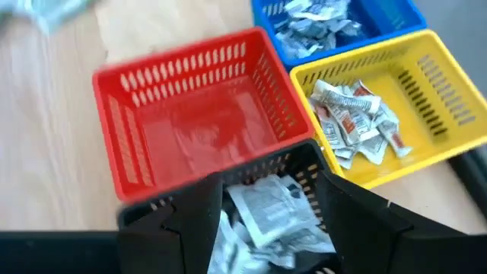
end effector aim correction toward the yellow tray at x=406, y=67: right by 160 mm and up by 36 mm
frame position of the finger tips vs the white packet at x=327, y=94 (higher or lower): lower
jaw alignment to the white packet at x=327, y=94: right by 69 mm and up by 12 mm
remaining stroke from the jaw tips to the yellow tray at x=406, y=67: 173 mm
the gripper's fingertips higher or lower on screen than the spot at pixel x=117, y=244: higher
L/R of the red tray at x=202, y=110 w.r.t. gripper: left
